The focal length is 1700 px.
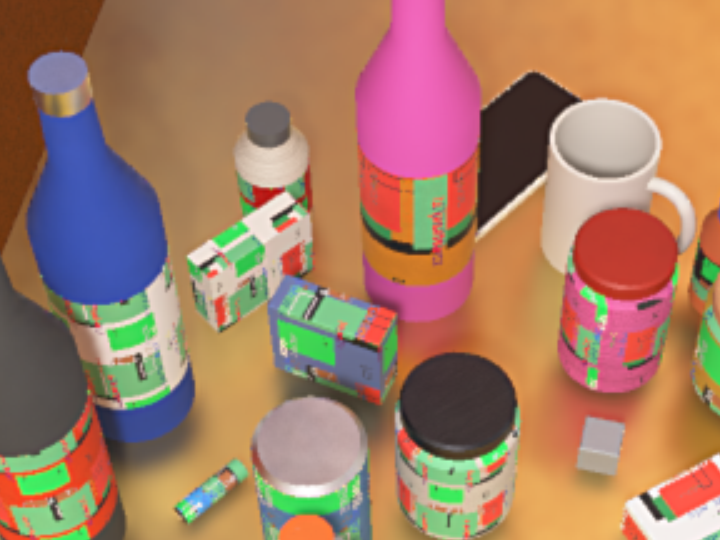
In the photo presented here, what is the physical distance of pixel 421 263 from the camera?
3.617 feet

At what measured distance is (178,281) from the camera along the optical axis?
1.181 meters

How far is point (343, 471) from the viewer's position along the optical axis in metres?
0.944

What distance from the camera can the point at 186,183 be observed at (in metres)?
1.234

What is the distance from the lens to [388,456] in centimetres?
109.1

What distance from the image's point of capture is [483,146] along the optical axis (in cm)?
123.7

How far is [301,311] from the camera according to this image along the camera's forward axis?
1075 millimetres

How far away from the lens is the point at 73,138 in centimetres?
90.5

